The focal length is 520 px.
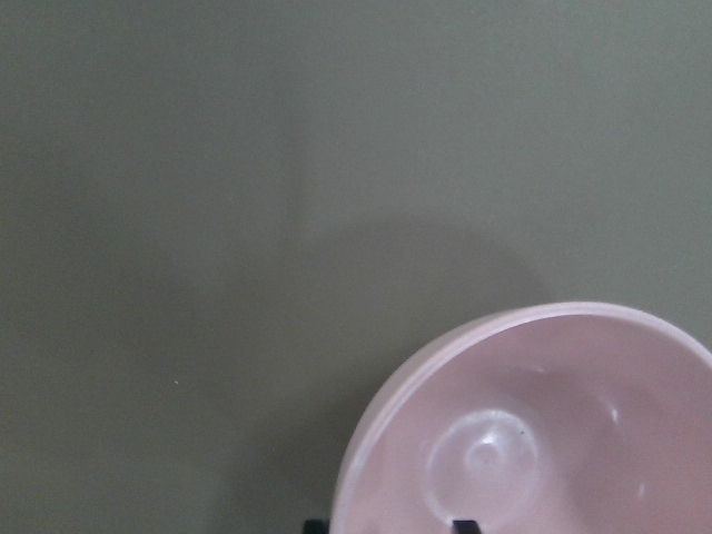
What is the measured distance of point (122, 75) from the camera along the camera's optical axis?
16.8 centimetres

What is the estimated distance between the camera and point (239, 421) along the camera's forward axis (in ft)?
0.598

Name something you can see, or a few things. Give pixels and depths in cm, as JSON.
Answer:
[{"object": "pink bowl", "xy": [555, 435], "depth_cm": 19.4}]

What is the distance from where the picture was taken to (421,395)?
0.604 ft

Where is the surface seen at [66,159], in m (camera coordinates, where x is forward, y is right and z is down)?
(0.167, -0.094, -0.035)

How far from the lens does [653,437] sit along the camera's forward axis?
0.602 feet

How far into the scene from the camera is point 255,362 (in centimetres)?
18.2

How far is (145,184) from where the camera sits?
0.172 m

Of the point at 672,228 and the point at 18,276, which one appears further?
the point at 672,228

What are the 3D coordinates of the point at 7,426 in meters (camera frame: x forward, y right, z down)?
(0.169, -0.115, 0.052)

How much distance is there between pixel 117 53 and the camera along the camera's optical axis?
0.167m

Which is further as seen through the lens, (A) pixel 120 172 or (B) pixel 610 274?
(B) pixel 610 274

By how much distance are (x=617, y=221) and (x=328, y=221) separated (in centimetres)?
11.5

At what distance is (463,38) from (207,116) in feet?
0.315

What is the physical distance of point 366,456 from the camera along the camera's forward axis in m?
0.181

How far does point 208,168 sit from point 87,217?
0.138 ft

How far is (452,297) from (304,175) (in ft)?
0.232

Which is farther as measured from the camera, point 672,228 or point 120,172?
point 672,228
